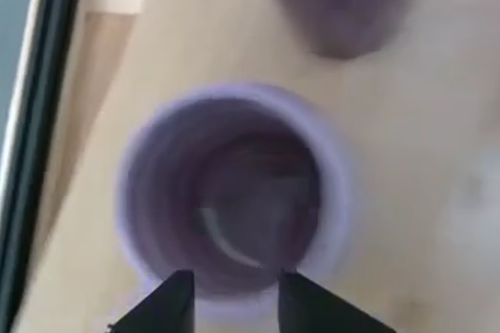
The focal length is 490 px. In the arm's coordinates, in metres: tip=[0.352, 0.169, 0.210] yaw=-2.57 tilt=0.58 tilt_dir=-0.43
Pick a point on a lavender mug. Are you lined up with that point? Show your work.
Lavender mug: at (234, 210)
Spot straight below the gripper: (312, 279)
Error right in the image ~ -0.040 m
Error up in the image ~ 0.038 m
Image right, in the arm's axes = (cos(yaw), sin(yaw)) = (cos(-2.57), sin(-2.57)) = (-0.841, -0.541)
Image up, in the arm's axes = (-sin(yaw), cos(yaw)) = (0.541, -0.841)
Move = error right * image right + error up * image up = -0.040 * (-0.841, -0.541) + 0.038 * (0.541, -0.841) = (0.054, -0.010) m
Goal = tip + move = (0.352, 0.169) + (0.054, -0.010) = (0.406, 0.159) m
Distance to move = sqrt(0.054**2 + (-0.010)**2) = 0.055 m
Lined up (within 0.02 m)? 0.055 >= 0.02, so no
